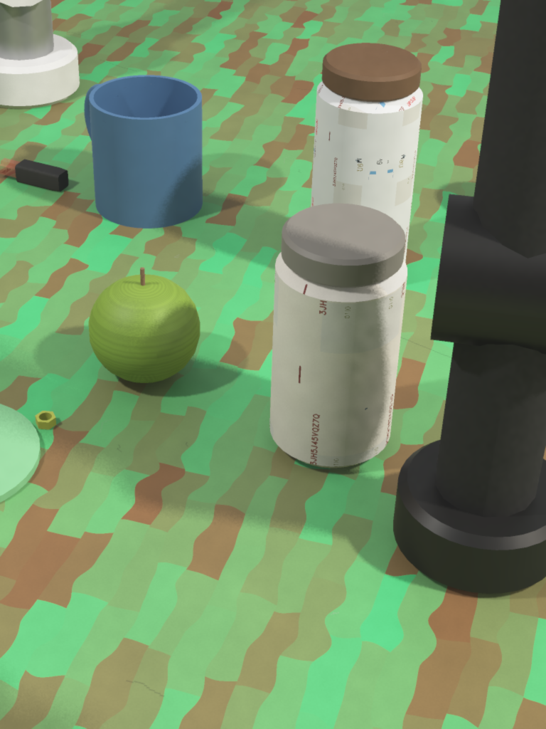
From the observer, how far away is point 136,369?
0.654 meters

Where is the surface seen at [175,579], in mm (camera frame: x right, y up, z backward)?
(-45, -98, -557)

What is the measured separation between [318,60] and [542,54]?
67.6 cm

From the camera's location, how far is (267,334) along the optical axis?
0.724m

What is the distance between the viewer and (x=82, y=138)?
0.940 m

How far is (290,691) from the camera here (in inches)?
19.93

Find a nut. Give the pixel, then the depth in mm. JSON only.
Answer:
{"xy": [47, 417], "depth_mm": 650}

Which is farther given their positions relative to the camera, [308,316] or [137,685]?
[308,316]

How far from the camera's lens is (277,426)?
623 millimetres

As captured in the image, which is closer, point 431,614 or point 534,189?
point 534,189

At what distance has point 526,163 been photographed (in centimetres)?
45.4

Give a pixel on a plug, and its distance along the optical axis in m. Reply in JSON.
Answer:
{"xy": [35, 174], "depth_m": 0.864}

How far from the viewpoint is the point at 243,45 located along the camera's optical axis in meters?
1.113

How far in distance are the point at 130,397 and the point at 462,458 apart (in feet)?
0.695

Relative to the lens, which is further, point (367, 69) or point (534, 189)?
point (367, 69)

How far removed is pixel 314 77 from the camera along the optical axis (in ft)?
3.458

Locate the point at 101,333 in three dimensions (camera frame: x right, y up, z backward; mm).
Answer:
(-92, 17, -652)

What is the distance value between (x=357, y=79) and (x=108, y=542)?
299mm
